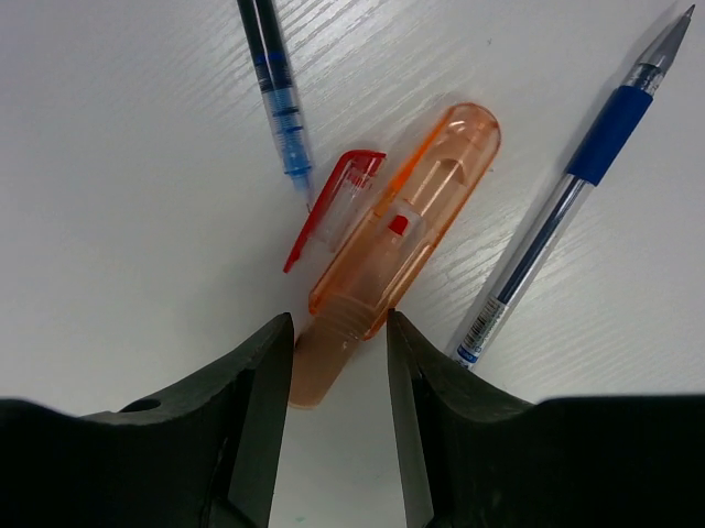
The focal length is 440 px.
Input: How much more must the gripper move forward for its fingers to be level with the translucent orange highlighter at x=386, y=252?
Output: about 0.016 m
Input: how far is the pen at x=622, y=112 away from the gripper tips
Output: about 0.111 m
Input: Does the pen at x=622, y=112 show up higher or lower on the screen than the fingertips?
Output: higher
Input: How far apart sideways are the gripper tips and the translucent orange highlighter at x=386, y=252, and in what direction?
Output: right: 0.016 m
